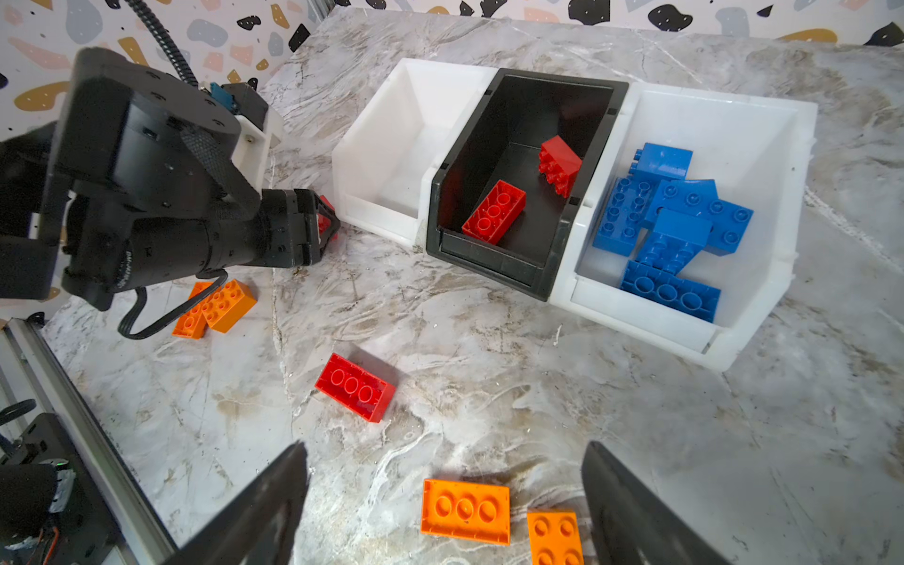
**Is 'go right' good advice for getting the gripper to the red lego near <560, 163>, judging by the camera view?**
yes

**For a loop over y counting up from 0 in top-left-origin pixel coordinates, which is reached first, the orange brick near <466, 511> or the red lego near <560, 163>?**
the red lego

